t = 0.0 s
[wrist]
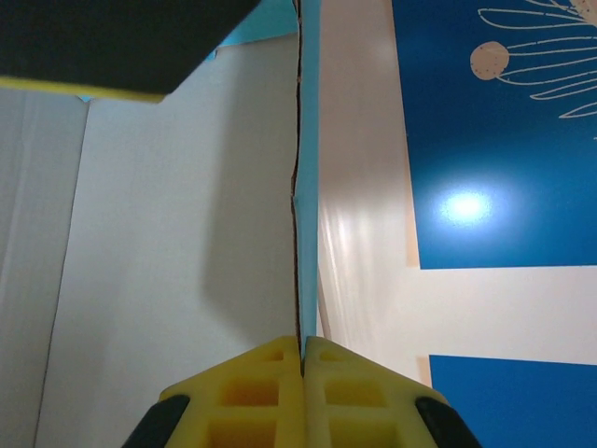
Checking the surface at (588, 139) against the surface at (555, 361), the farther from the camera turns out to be the surface at (555, 361).
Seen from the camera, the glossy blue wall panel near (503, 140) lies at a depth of 0.390m.
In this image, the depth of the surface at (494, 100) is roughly 0.382m.
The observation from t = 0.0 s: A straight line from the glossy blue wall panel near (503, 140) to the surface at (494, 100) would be 0.043m long.
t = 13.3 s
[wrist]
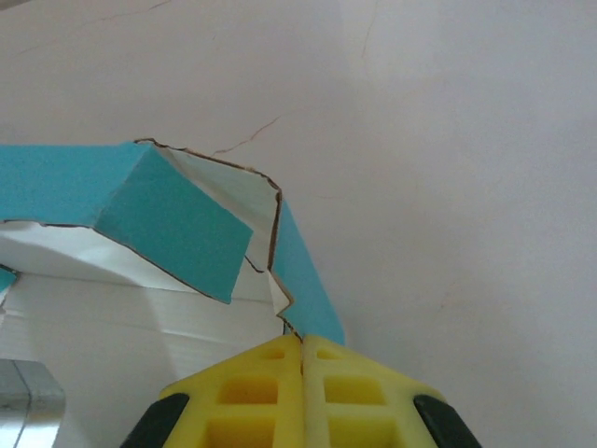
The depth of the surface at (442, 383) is 0.168m.
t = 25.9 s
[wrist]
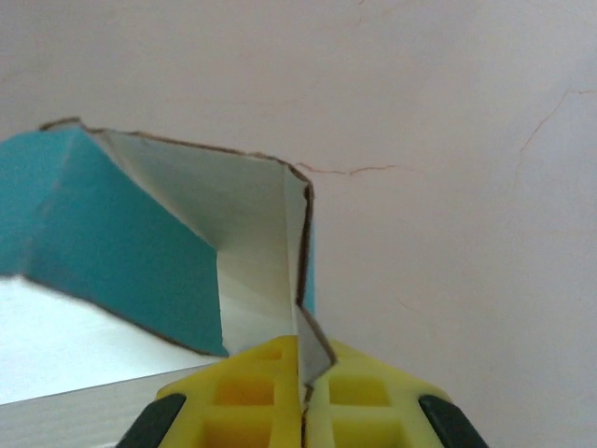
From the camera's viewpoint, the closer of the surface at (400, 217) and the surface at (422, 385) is the surface at (422, 385).
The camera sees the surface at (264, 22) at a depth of 0.200m.
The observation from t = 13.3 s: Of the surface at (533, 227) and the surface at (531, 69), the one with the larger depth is the surface at (531, 69).
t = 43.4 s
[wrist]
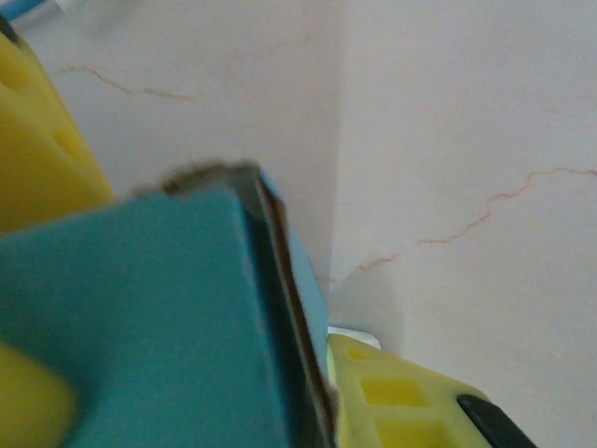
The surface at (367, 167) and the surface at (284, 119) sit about 0.045m from each other.
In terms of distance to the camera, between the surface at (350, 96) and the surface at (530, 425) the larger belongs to the surface at (350, 96).
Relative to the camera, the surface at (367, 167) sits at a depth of 0.166m.
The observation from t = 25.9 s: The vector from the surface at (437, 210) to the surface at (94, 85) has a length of 0.184m.
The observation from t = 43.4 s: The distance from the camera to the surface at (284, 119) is 0.174m.
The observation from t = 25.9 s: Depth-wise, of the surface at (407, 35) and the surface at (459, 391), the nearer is the surface at (459, 391).
